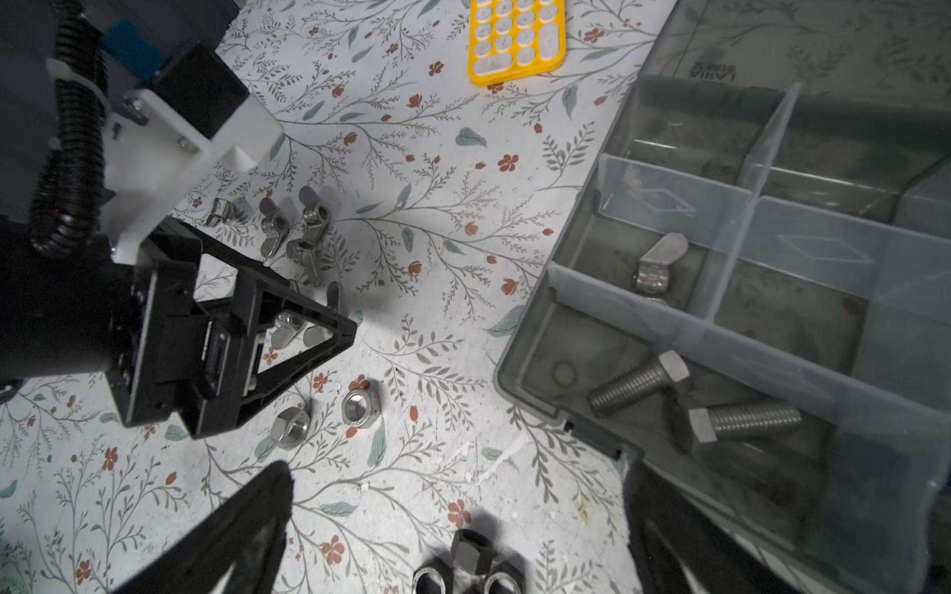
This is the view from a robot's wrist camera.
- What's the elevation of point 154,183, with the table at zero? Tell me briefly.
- It's 147 millimetres up.
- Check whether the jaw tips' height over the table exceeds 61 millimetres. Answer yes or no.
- Yes
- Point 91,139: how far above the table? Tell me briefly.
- It's 173 millimetres up.
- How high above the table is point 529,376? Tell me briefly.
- It's 0 millimetres up.
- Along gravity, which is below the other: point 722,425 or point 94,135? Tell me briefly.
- Point 722,425 is lower.
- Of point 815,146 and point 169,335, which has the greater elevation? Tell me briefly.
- It's point 169,335.
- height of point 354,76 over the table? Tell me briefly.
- Its height is 0 millimetres.
